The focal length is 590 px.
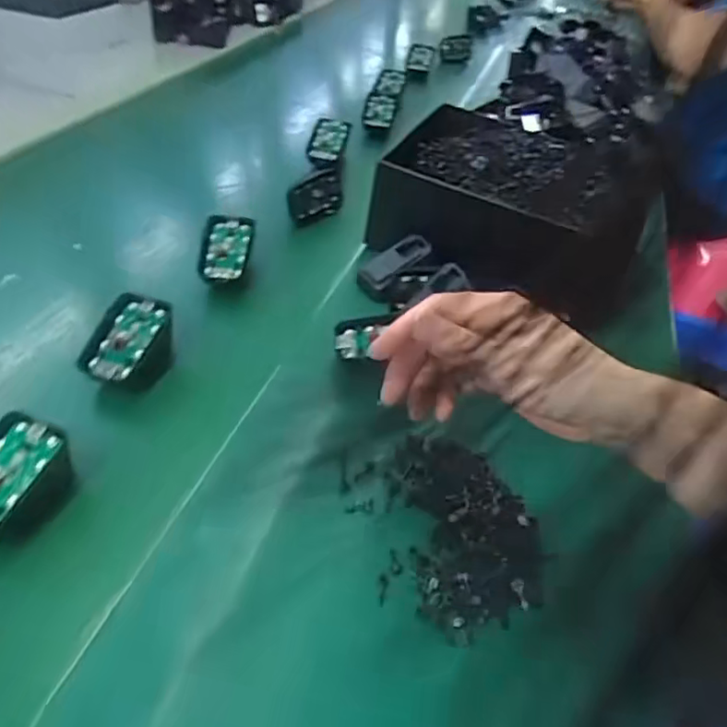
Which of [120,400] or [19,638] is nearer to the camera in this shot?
[19,638]

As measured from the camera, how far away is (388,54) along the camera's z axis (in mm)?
1269

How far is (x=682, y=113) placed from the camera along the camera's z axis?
2.920 ft

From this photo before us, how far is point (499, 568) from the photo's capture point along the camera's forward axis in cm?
33.9

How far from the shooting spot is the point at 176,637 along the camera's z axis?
0.312m

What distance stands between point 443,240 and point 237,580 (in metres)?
0.355

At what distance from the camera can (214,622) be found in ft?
1.034

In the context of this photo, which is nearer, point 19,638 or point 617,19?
point 19,638

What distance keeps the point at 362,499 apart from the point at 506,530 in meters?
0.089

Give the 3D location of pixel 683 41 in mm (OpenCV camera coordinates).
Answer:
(709, -715, 1315)

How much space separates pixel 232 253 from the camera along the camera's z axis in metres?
0.506

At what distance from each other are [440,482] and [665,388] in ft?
0.464

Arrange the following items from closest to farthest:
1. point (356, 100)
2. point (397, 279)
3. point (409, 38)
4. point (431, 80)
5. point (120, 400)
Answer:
point (120, 400) < point (397, 279) < point (431, 80) < point (356, 100) < point (409, 38)

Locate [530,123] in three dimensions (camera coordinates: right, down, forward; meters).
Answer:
(0.210, -0.303, 0.747)

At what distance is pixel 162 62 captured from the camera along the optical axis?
0.952m

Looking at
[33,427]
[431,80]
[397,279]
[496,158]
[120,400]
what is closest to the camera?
[33,427]

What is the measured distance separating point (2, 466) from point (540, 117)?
2.279ft

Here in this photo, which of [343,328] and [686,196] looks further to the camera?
[686,196]

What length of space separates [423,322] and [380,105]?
57.2 cm

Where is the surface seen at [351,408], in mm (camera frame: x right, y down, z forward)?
(-8, 32, 428)

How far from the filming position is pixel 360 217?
2.121 feet

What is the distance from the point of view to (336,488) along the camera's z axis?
1.216 feet

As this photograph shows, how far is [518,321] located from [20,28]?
2.474 feet
